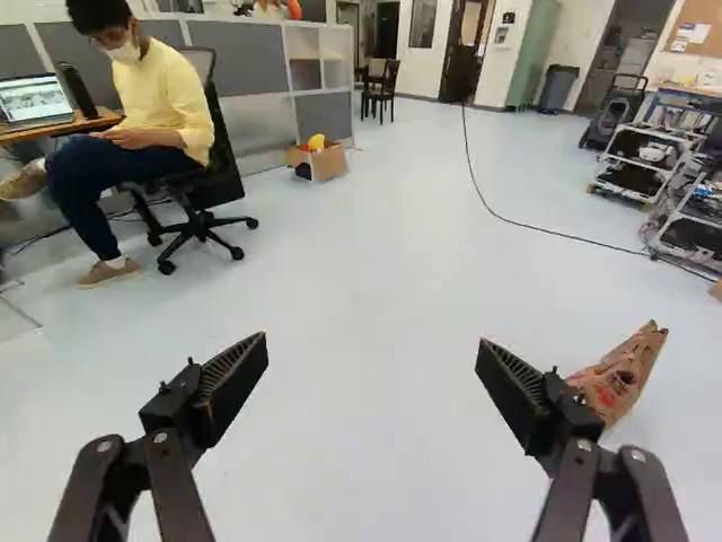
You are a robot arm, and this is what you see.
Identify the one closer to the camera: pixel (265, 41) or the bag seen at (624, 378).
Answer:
That's the bag seen at (624, 378).
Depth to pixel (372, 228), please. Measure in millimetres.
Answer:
Pixel (372, 228) sits about 1960 mm away.
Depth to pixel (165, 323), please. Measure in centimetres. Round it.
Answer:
Roughly 125 cm from the viewpoint.
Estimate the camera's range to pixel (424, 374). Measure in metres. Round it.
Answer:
Looks like 1.12 m.
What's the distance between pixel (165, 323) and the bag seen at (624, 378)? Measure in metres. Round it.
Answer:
Roughly 1.79 m in a straight line.
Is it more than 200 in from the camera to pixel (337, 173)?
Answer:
no
